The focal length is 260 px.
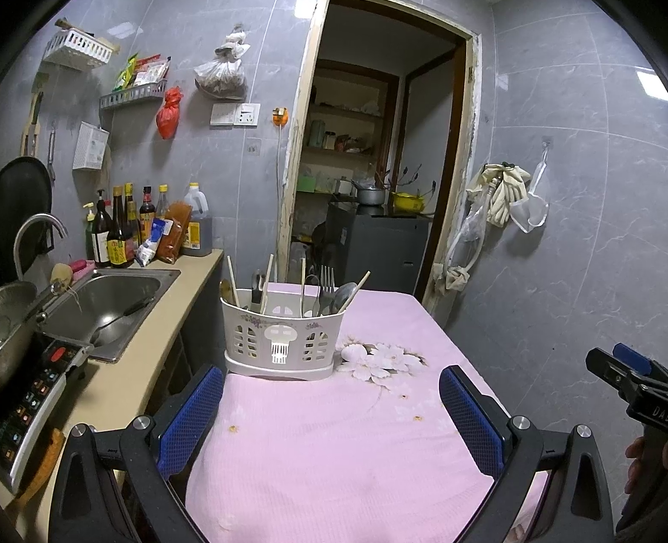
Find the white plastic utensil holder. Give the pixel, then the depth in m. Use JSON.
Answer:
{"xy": [279, 345], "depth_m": 0.368}

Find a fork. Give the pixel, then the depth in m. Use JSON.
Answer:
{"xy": [326, 285], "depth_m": 0.403}

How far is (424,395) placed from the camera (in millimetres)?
394

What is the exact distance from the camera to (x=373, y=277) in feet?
4.964

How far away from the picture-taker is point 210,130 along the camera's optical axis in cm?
75.4

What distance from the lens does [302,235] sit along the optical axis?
216.1cm

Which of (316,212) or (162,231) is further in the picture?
(316,212)

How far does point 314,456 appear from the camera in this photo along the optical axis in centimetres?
26.8

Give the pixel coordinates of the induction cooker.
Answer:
(33,400)

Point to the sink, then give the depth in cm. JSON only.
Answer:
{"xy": [110, 310], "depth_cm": 60.0}

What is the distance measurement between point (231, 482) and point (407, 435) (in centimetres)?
24.7

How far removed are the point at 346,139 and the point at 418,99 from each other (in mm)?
726

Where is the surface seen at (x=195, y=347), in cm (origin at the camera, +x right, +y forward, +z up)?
(-63.1, 104.1, -33.4)

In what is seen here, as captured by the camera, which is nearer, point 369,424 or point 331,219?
point 369,424

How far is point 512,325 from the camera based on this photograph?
2.691ft

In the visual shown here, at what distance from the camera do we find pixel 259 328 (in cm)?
35.4

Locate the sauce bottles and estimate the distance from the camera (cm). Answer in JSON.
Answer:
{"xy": [123, 234], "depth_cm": 62.5}

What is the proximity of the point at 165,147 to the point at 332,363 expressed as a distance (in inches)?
36.06

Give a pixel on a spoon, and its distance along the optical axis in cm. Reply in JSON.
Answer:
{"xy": [345, 293], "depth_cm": 40.2}

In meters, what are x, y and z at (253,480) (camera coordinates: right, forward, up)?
(-0.093, 0.220, -0.237)

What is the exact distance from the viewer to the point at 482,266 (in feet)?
3.369

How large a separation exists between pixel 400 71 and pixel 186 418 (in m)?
2.574

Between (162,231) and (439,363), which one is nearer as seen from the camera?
(439,363)
